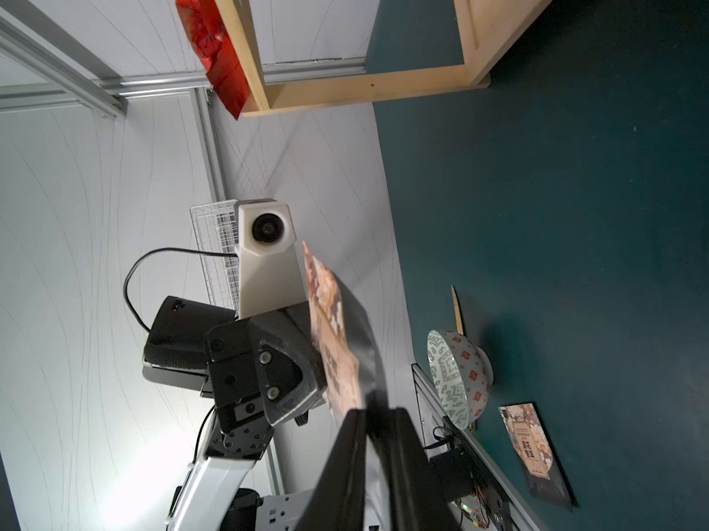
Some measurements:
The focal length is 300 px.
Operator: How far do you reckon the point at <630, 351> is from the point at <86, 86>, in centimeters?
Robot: About 85.8 centimeters apart.
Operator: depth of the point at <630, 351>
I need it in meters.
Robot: 0.184 meters, roughly.
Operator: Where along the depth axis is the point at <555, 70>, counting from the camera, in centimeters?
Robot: I'd estimate 20.4 centimeters.
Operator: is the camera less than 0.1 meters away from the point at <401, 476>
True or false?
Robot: True
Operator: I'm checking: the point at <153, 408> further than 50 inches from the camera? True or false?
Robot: False
